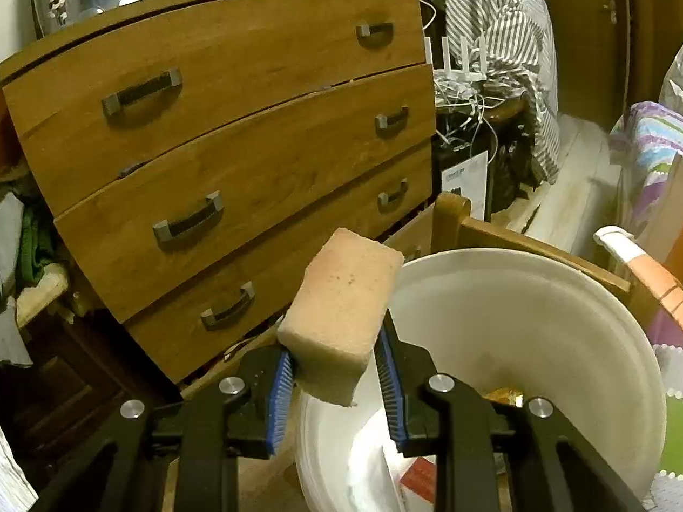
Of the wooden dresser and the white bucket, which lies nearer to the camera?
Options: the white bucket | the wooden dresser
the white bucket
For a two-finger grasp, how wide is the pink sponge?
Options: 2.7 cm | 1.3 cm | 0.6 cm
2.7 cm
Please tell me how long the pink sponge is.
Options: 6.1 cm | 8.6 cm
6.1 cm
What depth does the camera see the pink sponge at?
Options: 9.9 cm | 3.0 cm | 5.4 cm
9.9 cm
